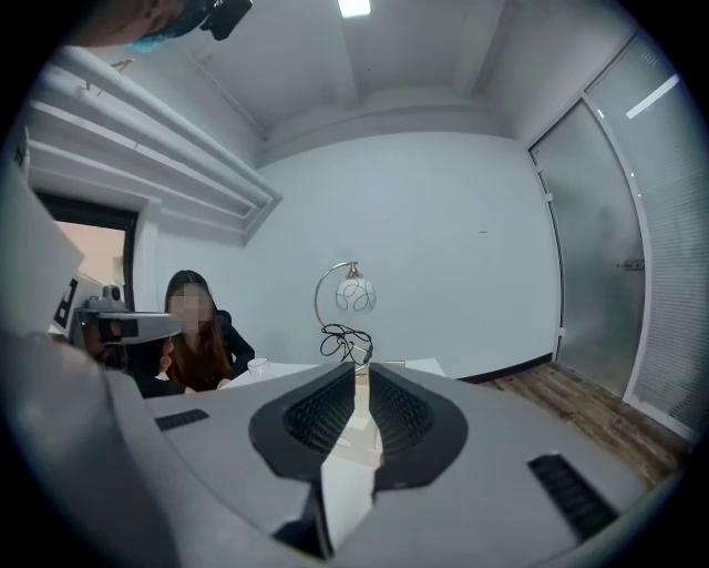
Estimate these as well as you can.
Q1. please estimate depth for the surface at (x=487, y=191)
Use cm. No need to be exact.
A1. 119

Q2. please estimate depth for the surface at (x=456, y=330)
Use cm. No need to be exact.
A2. 126

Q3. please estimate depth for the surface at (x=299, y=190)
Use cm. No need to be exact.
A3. 146

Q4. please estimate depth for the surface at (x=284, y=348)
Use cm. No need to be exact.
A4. 151

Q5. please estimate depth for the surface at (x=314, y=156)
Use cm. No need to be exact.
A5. 144

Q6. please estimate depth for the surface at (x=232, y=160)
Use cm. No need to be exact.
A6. 84

